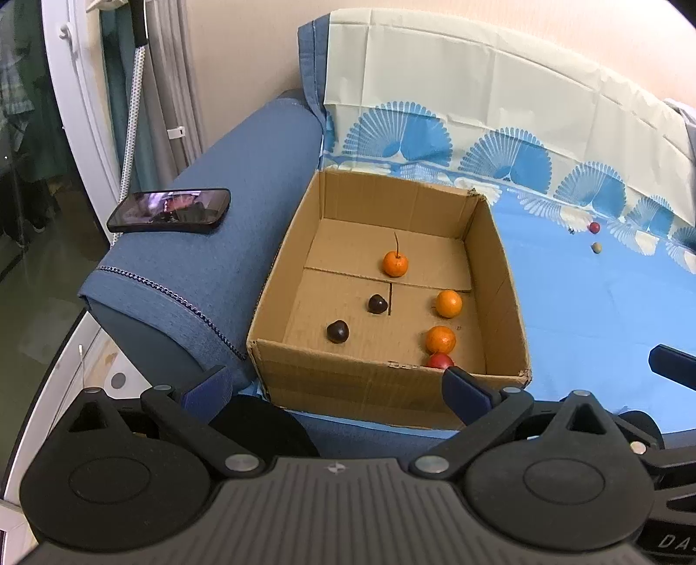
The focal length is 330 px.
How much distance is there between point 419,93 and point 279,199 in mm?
465

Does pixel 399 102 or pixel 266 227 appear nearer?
pixel 266 227

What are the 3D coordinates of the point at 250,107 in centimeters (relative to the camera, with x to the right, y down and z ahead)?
(-29.3, -60.7, 91.4)

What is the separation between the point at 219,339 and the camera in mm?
320

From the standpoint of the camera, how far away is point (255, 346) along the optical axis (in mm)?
289

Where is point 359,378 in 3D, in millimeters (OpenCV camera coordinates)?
(19, 82, 299)

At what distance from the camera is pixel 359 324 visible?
0.430m

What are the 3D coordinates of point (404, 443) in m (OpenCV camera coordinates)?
(0.079, 0.183, 0.355)

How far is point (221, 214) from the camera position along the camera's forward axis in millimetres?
350

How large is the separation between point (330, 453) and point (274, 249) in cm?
28.2

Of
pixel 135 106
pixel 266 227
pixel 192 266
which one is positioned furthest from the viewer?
pixel 135 106

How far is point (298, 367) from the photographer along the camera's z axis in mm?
301

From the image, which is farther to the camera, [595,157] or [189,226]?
[595,157]

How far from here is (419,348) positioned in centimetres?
40.8

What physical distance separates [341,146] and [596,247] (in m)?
0.681

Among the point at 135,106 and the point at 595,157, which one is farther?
the point at 595,157

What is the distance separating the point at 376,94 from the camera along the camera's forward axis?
663 mm

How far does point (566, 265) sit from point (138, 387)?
1143 mm

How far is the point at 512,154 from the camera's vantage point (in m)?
0.685

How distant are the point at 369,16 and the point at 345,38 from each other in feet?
0.278

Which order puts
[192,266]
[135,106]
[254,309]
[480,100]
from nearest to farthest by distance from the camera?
[192,266] < [254,309] < [135,106] < [480,100]

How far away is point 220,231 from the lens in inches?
14.28

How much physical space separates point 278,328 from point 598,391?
19.62 inches
